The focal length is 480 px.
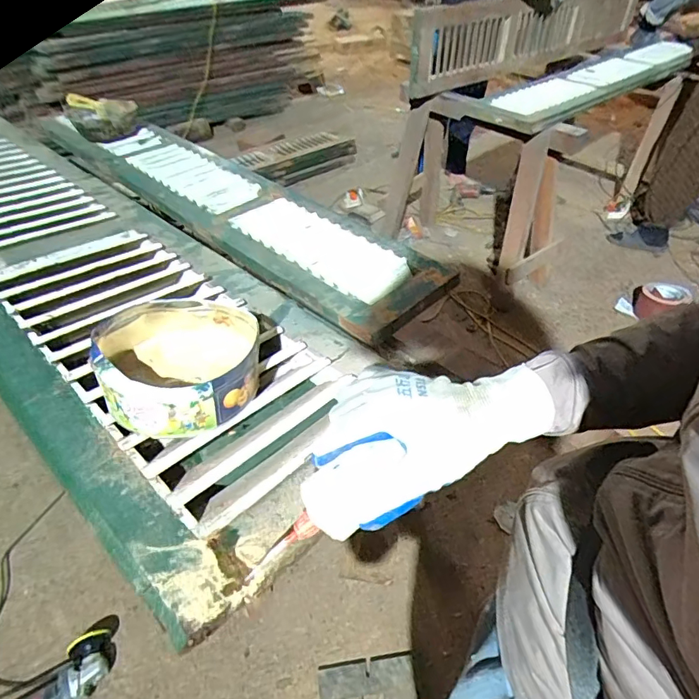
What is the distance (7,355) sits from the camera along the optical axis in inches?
20.90

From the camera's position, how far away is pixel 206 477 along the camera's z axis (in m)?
0.419

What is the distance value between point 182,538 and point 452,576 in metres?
1.009

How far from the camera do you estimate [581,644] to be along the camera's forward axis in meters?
0.312

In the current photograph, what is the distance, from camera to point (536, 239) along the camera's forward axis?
1.874 metres

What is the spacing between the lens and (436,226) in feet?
8.109

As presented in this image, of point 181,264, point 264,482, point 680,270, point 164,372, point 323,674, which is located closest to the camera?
point 264,482

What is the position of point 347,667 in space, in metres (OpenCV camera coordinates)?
(-0.005, 0.712, 1.072)

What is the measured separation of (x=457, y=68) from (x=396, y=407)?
204.4cm

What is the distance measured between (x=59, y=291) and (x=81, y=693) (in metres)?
0.914

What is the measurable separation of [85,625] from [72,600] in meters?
0.078

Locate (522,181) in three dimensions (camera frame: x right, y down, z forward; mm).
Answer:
(619, -603, 1716)

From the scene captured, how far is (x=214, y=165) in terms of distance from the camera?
4.379 feet

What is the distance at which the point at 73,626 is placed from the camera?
3.743ft

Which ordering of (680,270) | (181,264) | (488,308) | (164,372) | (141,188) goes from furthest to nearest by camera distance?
(680,270) > (488,308) > (141,188) > (181,264) > (164,372)

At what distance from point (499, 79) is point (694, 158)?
0.920 m

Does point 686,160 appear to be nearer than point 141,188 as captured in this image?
No

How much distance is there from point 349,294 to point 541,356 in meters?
0.600

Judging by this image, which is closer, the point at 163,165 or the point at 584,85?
the point at 163,165

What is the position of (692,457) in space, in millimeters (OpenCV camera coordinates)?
(146, 46, 203)

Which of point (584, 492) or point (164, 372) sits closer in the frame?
point (584, 492)

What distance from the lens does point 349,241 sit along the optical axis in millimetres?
1083

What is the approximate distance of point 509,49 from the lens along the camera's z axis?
2096mm
